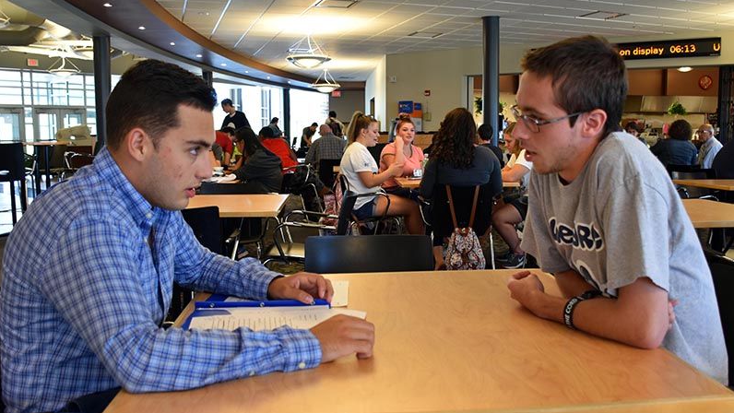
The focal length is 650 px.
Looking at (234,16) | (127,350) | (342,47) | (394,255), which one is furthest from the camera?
(342,47)

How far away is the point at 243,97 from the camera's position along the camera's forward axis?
26.1m

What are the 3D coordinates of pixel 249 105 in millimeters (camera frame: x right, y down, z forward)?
(-4765, -4092, 26437)

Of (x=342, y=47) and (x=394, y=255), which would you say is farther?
(x=342, y=47)

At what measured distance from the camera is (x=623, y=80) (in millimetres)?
1438

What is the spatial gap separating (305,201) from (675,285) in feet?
22.3

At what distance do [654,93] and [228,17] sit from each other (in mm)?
9306

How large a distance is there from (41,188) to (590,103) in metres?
12.4

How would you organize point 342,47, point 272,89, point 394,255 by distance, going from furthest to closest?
1. point 272,89
2. point 342,47
3. point 394,255

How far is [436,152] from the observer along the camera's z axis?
4.80 meters

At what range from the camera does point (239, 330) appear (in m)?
1.24

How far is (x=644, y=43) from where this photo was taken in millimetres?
12539

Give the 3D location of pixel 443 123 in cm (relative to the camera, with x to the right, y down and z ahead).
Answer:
(56, -60, 478)

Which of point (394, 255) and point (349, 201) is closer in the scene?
point (394, 255)

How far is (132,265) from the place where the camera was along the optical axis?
127 cm

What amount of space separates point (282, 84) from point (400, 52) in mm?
9499

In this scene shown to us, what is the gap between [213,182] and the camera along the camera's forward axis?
531 cm

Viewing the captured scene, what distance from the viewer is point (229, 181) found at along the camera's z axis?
626 centimetres

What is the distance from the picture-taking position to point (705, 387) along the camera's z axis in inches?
44.8

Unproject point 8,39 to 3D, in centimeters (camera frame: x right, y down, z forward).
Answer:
(-725, -339, 1321)

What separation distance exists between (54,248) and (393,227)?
17.3 ft

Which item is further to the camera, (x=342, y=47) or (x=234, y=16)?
(x=342, y=47)

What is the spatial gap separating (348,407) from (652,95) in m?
14.9
